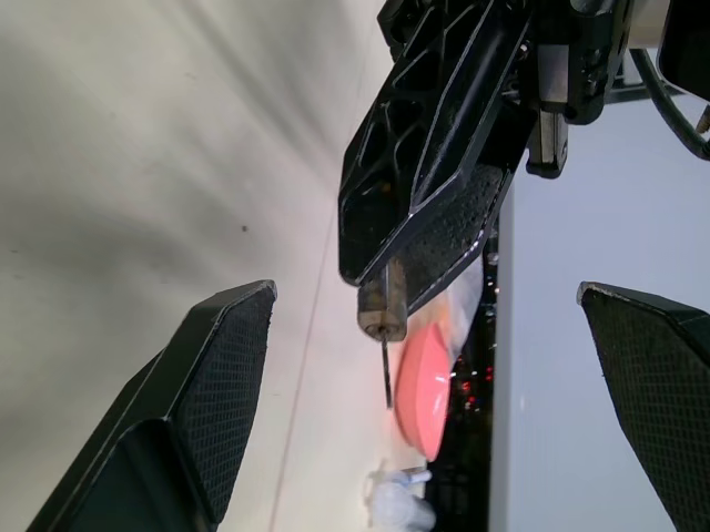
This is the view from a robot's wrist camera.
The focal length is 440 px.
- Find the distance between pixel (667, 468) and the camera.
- Somewhere near 7.0 cm.
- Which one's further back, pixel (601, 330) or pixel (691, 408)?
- Pixel (601, 330) is the farther one.
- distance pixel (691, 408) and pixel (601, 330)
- Looks like 2.9 cm.
